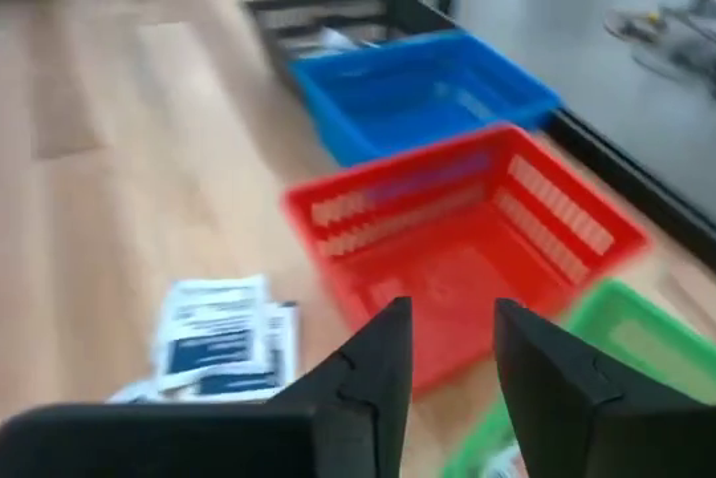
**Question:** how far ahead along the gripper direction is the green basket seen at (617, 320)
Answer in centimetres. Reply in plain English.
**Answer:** Depth-wise, along the approach, the green basket seen at (617, 320) lies in front of the fingers by 7.4 centimetres.

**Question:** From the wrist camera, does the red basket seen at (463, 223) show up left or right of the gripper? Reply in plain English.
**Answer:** Relative to my fingers, the red basket seen at (463, 223) is on my right.

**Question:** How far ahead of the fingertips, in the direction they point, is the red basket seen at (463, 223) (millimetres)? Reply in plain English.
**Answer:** The approach depth from the fingertips to the red basket seen at (463, 223) is about 171 millimetres.

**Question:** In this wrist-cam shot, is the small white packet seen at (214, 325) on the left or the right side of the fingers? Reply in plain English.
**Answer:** To grasp the small white packet seen at (214, 325), the jaws have to slide left.

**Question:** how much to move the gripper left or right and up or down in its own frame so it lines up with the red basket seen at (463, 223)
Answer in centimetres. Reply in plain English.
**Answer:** The sideways and vertical offset from the gripper's axis to the red basket seen at (463, 223) is 2.2 centimetres right and 3.5 centimetres down.

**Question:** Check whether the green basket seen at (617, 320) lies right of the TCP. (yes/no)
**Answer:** yes

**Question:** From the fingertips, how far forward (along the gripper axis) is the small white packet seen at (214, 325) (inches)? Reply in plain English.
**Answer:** Projected onto the approach axis, the distance from the fingertips to the small white packet seen at (214, 325) comes to 3.5 inches.

